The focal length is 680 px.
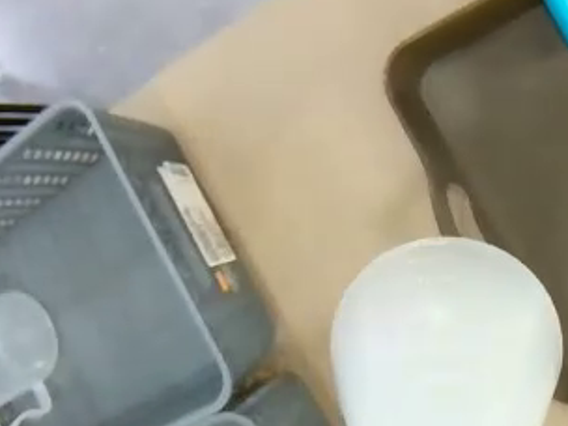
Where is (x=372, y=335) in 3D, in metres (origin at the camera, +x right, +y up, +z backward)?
(0.025, -0.035, -0.192)

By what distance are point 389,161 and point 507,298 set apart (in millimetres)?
298

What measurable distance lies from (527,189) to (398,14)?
0.522ft

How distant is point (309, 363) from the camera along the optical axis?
0.52 metres

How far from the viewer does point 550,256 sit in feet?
1.50

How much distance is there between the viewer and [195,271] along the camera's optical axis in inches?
17.40

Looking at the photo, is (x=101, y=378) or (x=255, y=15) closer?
(x=255, y=15)

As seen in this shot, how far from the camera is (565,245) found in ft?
1.49

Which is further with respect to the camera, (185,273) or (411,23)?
(411,23)

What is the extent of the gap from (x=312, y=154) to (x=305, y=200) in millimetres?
36

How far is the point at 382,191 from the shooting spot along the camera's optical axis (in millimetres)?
496

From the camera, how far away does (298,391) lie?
0.51 m

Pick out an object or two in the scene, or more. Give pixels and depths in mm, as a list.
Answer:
- flask (447,367): 169 mm

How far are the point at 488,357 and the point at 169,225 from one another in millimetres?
300

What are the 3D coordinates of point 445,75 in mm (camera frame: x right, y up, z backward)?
(114, 101, -473)

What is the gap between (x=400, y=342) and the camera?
0.596 ft

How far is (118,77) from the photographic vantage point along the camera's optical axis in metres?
1.56

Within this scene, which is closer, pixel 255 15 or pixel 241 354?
pixel 241 354
